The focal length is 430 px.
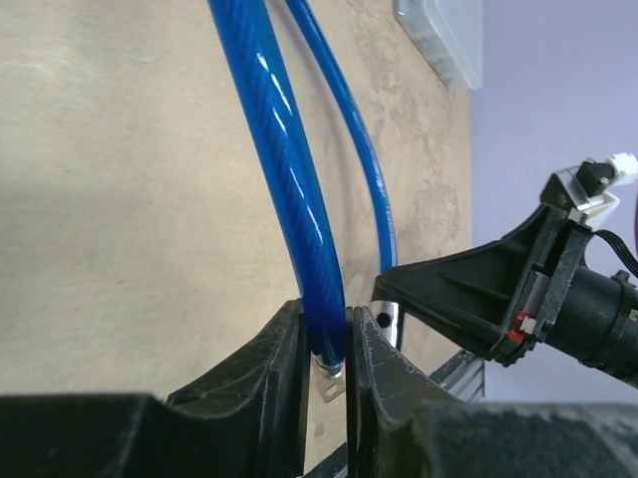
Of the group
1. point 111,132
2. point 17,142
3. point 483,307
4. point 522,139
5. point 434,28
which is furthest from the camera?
point 522,139

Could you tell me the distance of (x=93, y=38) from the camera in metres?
0.18

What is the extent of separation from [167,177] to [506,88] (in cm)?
66.2

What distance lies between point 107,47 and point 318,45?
0.470ft

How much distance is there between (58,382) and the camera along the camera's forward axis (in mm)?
165

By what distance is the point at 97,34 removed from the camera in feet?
0.58

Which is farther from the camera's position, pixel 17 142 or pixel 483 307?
pixel 483 307

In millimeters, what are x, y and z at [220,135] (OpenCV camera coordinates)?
(-52, -55, 233)

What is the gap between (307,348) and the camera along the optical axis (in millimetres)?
118

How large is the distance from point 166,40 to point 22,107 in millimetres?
75

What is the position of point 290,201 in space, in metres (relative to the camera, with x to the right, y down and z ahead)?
(-0.006, -0.008, 0.092)

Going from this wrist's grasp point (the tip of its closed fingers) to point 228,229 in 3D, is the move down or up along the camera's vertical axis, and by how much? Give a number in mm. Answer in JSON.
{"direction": "up", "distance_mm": 30}

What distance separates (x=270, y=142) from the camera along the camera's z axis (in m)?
0.09

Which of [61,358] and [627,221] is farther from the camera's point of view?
[627,221]

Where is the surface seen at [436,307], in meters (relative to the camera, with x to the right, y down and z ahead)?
(0.074, 0.043, 0.267)

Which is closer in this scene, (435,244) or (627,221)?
(435,244)

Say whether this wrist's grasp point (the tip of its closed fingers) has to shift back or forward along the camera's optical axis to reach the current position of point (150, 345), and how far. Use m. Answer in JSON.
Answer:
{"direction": "forward", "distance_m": 0.048}

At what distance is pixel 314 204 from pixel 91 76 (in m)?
0.13

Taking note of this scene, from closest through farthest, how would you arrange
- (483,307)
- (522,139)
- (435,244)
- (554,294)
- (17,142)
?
(17,142)
(554,294)
(483,307)
(435,244)
(522,139)

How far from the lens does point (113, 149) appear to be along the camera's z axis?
0.18 m

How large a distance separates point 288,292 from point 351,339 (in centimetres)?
17.5

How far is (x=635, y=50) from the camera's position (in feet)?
1.94

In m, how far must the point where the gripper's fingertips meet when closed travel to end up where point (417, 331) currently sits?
0.35

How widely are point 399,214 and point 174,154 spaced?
26.8 cm

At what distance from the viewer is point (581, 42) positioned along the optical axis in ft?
2.08

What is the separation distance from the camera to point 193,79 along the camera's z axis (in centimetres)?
21.8

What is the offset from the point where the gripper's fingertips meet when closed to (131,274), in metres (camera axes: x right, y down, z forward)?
(-0.084, -0.010, 0.041)
